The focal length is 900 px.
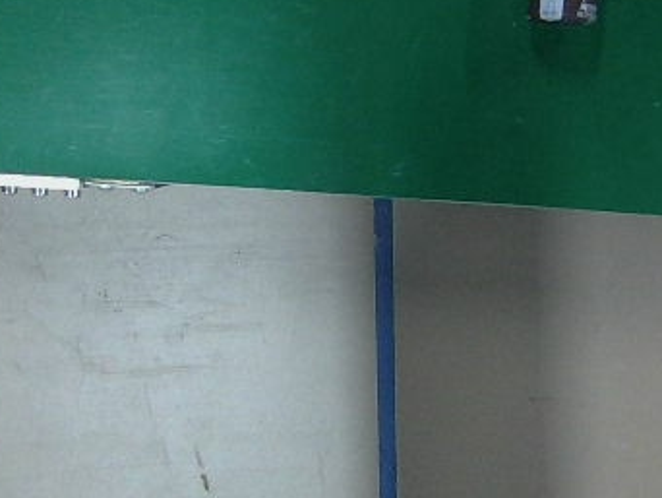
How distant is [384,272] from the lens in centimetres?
49.0

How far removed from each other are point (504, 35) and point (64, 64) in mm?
199

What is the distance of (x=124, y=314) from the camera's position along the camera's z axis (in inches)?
19.41

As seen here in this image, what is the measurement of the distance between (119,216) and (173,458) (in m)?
0.139

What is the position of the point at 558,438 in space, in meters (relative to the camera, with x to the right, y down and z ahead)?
(0.129, 0.107, 0.505)

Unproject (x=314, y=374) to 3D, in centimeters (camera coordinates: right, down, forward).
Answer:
(-0.9, 7.0, 49.9)

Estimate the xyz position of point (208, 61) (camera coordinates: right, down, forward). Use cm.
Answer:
(-5.5, -8.5, 40.4)

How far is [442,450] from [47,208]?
0.255 m

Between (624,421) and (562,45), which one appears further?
(624,421)

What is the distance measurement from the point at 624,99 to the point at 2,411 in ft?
1.201

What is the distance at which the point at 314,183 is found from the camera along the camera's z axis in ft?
1.349

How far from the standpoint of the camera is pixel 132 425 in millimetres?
502

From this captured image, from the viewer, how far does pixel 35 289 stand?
1.610ft

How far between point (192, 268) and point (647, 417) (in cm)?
26.8

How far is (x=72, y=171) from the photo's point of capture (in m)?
0.408

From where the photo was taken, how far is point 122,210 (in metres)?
0.484

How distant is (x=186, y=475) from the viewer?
1.663 ft

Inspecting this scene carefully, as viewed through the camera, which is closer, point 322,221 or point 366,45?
point 366,45

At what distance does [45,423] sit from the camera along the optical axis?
1.647ft

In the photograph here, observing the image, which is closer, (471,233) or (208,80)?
(208,80)

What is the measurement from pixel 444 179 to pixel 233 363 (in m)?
0.166
